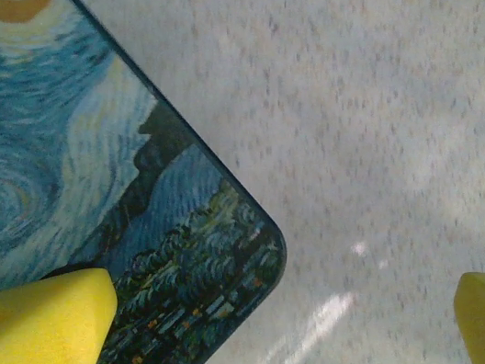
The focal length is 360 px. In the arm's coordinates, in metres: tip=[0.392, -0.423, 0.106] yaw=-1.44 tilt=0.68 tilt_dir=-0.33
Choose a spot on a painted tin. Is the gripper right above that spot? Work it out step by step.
Painted tin: pixel (75, 168)
Going straight down, the gripper lands at: (267, 279)
Error right in the image ≈ -0.052 m
Error up in the image ≈ 0.032 m
Image right, in the arm's axes = (cos(yaw), sin(yaw)) = (cos(-1.44), sin(-1.44)) = (0.130, -0.991)
Image up, in the arm's axes = (-sin(yaw), cos(yaw)) = (0.991, 0.130)
Move = error right × image right + error up × image up = -0.052 × (0.130, -0.991) + 0.032 × (0.991, 0.130) = (0.025, 0.056) m
New position = tip + move = (0.392, -0.423) + (0.025, 0.056) = (0.417, -0.367) m
Distance to move = √(0.025² + 0.056²) = 0.061 m
Lined up (within 0.02 m)? 0.061 ≥ 0.02, so no
